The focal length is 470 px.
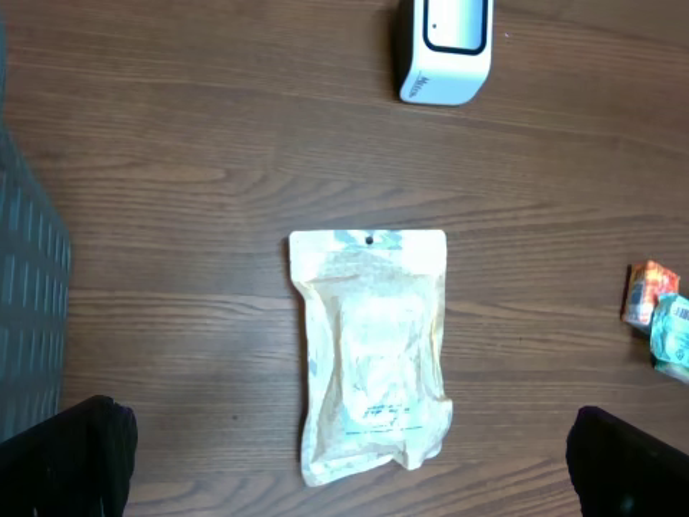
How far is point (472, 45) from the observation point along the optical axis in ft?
1.565

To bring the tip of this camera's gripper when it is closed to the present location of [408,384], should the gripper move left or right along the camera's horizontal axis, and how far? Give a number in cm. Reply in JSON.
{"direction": "right", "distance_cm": 6.0}

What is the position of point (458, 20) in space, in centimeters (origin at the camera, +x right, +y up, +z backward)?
(11.6, 24.1, -47.1)

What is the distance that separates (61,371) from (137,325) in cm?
7.0

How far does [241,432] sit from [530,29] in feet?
1.916

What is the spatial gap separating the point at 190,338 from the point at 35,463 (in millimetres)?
365

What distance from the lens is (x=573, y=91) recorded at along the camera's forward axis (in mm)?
592

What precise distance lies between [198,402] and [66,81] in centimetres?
32.2

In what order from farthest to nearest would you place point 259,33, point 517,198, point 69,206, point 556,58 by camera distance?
point 556,58 → point 517,198 → point 259,33 → point 69,206

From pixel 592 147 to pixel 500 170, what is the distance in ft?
0.470

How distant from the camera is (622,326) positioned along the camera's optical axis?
546 mm

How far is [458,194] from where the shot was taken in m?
0.520

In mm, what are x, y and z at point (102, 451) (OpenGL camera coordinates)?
(-46, -37, -89)

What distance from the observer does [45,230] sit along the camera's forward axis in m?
0.291

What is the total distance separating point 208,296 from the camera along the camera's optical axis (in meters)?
0.431

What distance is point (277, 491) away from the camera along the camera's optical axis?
16.40 inches

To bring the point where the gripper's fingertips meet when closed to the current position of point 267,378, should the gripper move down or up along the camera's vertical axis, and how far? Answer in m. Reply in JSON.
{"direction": "down", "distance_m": 0.077}

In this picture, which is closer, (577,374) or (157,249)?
(157,249)

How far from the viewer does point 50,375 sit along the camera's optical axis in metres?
0.317

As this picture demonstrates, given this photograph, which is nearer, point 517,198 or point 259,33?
point 259,33

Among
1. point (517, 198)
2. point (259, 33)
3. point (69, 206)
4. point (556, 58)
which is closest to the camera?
point (69, 206)

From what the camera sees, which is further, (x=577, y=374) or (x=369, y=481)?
(x=577, y=374)

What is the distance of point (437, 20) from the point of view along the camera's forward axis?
46.6 centimetres

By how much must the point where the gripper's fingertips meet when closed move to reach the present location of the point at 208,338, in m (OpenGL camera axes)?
(-0.123, -0.039, -0.329)

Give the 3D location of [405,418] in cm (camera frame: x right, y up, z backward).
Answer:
(5.5, -14.6, -42.3)

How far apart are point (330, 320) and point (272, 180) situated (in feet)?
0.501

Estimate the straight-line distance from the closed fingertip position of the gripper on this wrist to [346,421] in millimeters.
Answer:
337
